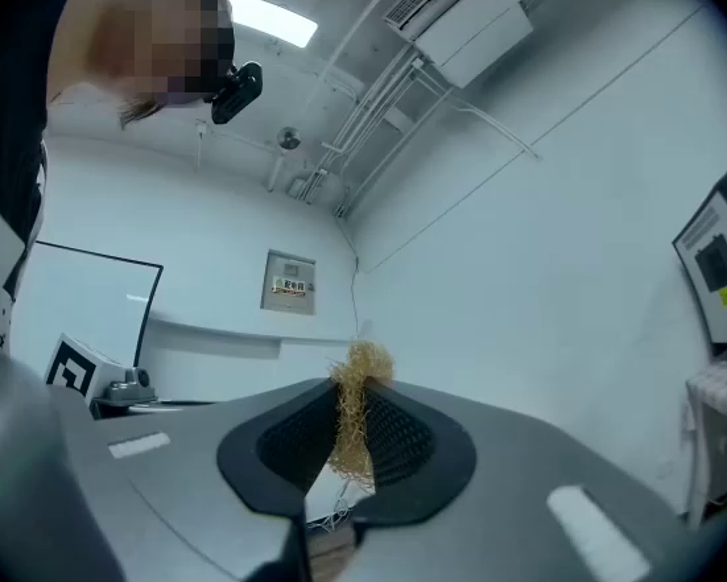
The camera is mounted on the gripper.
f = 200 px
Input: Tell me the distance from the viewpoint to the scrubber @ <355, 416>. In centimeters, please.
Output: 10.0 centimeters
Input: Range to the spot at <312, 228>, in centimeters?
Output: 206.9 centimeters
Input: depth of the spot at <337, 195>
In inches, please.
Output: 86.7 inches
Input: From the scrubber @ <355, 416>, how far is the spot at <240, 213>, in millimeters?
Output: 2076 millimeters
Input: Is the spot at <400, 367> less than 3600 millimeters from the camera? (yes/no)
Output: yes
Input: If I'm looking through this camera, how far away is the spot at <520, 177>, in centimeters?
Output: 91.7 centimeters
